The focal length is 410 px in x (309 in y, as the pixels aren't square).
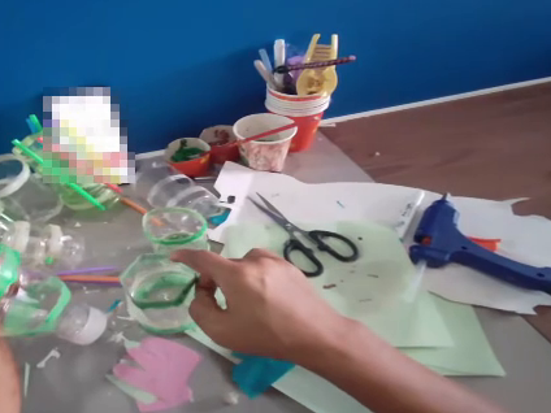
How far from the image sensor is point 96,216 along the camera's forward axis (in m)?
0.466

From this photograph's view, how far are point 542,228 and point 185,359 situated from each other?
0.383 meters

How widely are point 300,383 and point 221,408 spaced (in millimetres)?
66

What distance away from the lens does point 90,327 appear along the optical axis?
27.3 cm

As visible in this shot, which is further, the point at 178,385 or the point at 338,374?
the point at 178,385

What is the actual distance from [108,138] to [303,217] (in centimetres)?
24.7

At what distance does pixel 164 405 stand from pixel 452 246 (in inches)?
12.19

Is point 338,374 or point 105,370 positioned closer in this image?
point 338,374

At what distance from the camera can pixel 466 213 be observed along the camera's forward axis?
0.500m

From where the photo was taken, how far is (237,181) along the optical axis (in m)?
0.511

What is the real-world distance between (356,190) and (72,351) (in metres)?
0.374

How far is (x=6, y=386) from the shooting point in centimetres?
23.5

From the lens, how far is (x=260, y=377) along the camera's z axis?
1.158 feet

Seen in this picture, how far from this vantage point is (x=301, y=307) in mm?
282

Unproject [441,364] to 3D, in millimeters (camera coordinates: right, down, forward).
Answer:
(120, 160, 377)

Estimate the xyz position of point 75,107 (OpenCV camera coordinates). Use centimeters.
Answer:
(-22.2, -14.9, 41.9)

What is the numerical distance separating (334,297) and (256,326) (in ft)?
0.513

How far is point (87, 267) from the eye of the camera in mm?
404

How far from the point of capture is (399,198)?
50.8 cm

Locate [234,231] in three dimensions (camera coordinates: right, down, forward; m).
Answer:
(-0.047, 0.036, 0.457)
